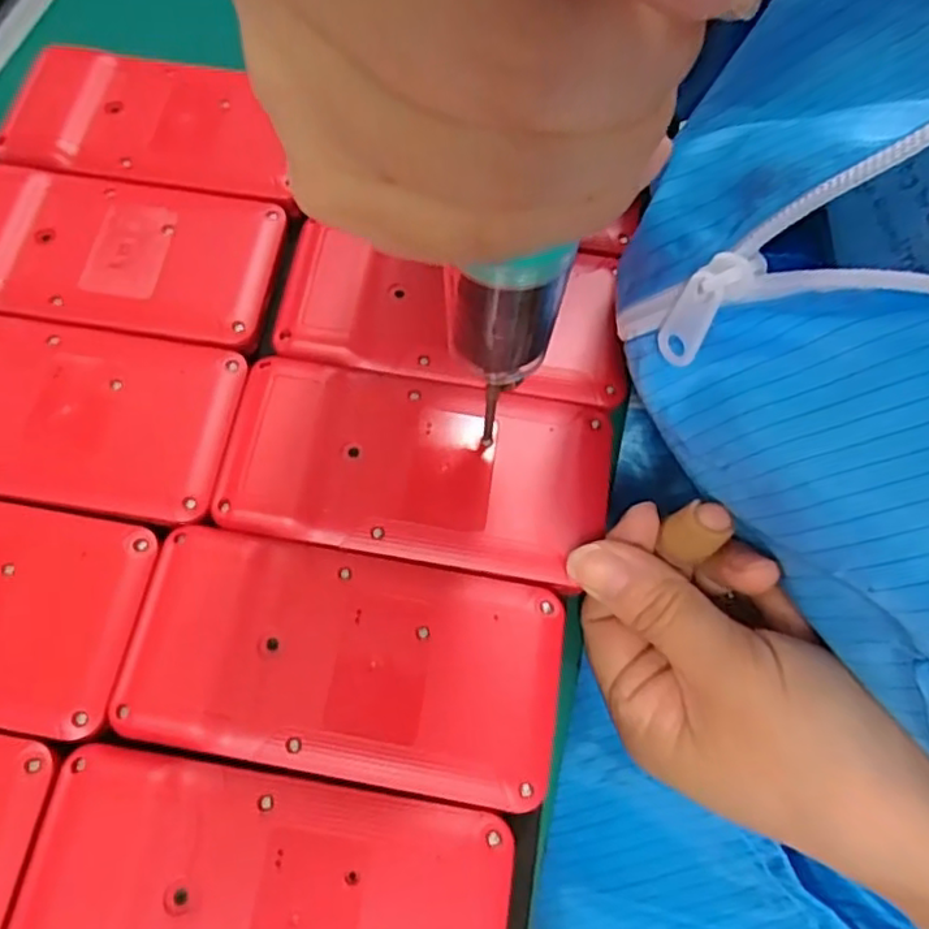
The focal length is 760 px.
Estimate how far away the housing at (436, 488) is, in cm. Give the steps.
Edges: (230, 436), (607, 504)
Physical span ≈ 12.1 cm
Span in the image = √((607 - 230)² + (504 - 436)²) = 383 px
Distance = focal length × physical span / span in the image = 760 × 12.1 / 383 = 24.0 cm
